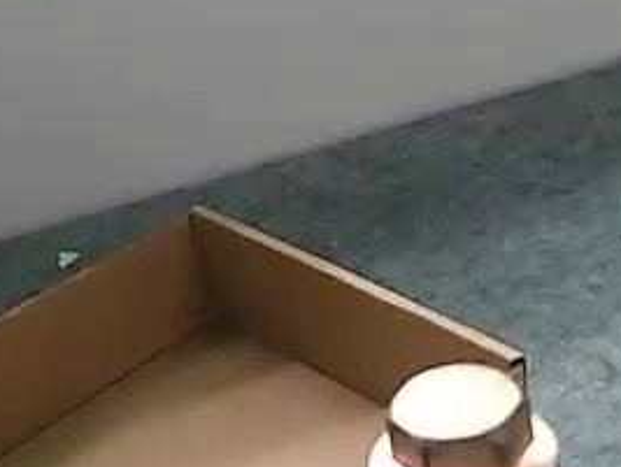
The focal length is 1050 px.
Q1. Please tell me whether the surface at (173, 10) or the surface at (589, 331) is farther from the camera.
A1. the surface at (173, 10)

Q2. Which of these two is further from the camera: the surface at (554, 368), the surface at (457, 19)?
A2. the surface at (457, 19)

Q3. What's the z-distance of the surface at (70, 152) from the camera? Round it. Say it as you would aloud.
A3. forty-nine centimetres

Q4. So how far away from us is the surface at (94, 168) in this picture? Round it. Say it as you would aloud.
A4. fifty centimetres

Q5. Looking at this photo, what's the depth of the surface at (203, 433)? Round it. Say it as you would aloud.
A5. thirty-seven centimetres

